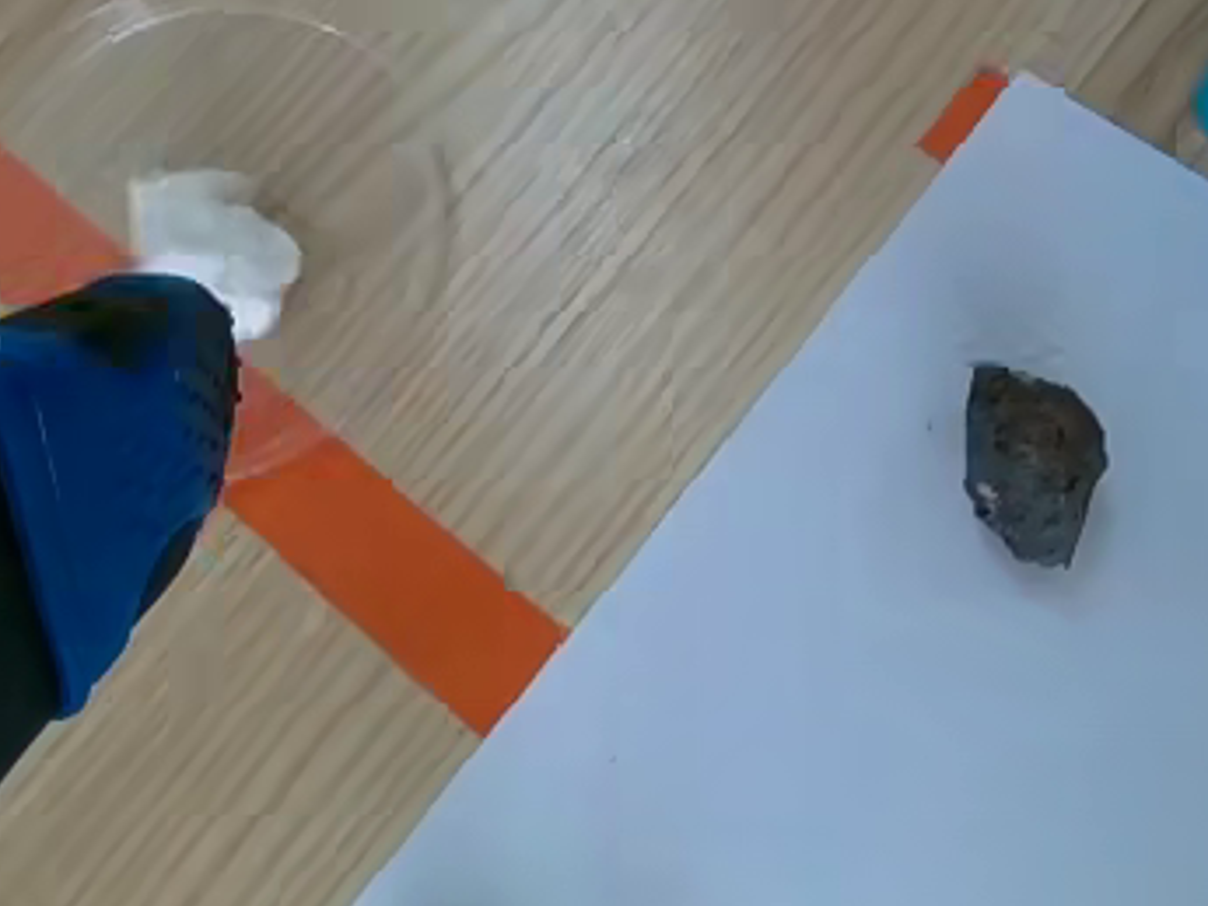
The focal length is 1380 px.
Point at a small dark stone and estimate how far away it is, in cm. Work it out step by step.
Position in the image: (1027, 463)
Endpoints: (1001, 544), (1050, 384)
Size in pixels = sqrt((1050 - 1001)^2 + (544 - 384)^2) = 167 px
True size ≈ 2.4 cm
Depth = focal length * true size / size in pixels = 1380 * 2.4 / 167 = 19.8 cm
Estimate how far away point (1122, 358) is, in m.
0.211
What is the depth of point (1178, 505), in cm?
20.2
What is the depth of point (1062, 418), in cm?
19.0
